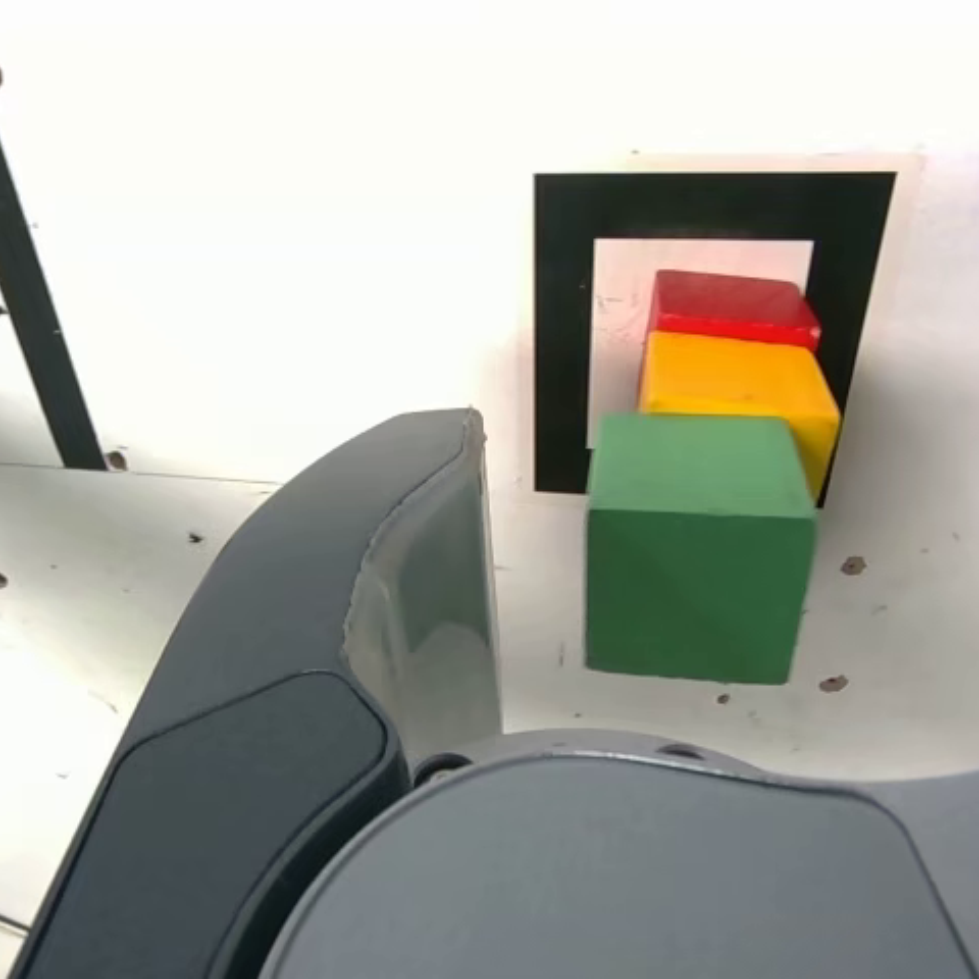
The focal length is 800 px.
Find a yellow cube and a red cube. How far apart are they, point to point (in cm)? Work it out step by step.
Yellow cube: pixel (694, 376), depth ≈ 18.5 cm
Red cube: pixel (708, 304), depth ≈ 21.2 cm
Gap across the image ≈ 2.6 cm
Depth gap = 21.2 - 18.5 = 2.7 cm
Total distance = sqrt(gap across the image^2 + depth gap^2) = sqrt(2.6^2 + 2.7^2) = 3.7 cm
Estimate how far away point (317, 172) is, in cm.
24.0
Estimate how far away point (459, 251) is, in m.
0.24
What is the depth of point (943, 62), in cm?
19.7
